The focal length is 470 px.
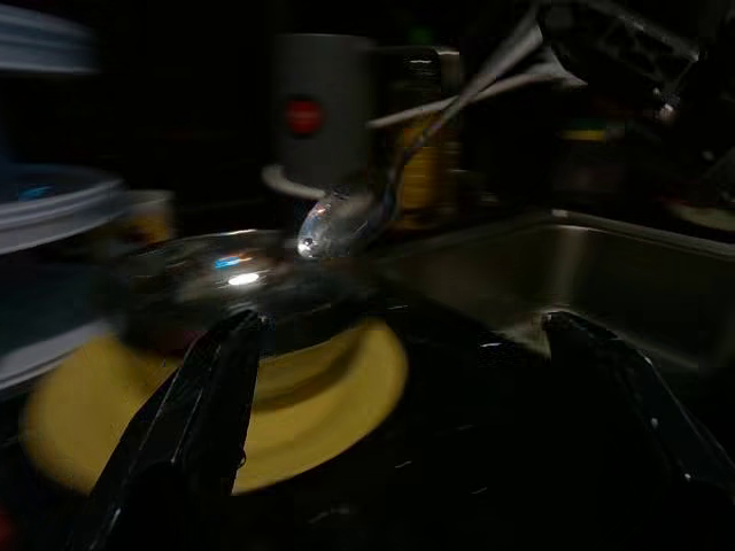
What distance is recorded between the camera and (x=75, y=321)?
35.5cm

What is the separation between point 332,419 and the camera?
25.9cm

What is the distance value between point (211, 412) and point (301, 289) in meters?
0.255

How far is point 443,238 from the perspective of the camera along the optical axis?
667 millimetres

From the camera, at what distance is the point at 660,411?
2.78 inches

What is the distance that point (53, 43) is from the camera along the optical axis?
0.288 m

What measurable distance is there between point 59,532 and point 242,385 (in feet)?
0.600

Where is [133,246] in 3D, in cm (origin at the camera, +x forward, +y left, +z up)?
(44.2, 22.6, 2.2)

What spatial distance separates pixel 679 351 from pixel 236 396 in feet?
2.643

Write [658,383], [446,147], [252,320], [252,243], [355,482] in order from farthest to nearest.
1. [446,147]
2. [252,243]
3. [355,482]
4. [252,320]
5. [658,383]

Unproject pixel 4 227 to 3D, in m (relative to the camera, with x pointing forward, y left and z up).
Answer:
(0.272, 0.215, 0.024)

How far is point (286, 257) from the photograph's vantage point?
1.147ft

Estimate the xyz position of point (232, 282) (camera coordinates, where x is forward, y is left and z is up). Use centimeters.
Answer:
(33.0, 9.8, -0.9)

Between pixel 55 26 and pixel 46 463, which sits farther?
pixel 55 26

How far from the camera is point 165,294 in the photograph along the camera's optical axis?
0.300 metres

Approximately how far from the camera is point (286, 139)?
52.3 centimetres

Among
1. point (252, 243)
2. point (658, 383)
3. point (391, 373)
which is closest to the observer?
point (658, 383)

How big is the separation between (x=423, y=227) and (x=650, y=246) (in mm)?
364

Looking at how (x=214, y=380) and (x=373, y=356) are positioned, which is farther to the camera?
(x=373, y=356)

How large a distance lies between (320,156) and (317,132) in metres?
0.026

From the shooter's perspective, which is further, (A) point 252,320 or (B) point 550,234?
(B) point 550,234

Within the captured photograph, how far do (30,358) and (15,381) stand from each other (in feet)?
0.066

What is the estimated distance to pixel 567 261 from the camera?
0.793m
